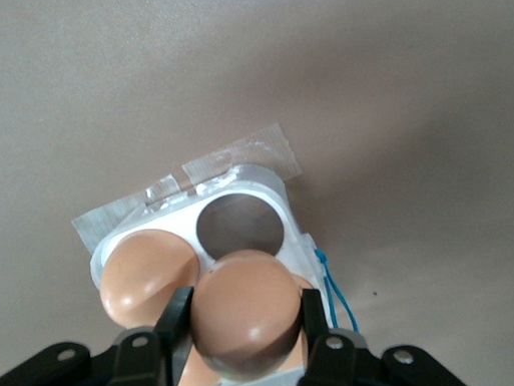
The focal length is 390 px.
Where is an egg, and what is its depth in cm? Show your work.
Pixel: (246, 300)
Edge pixels: (245, 250), (245, 380)
Size in pixels = 380 - 250 = 130 px
Real size ≈ 4.7 cm
Depth = focal length · real size / size in pixels = 390 · 4.7 / 130 = 14.1 cm
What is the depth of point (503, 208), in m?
0.213
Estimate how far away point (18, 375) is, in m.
0.100
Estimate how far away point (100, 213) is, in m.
0.223
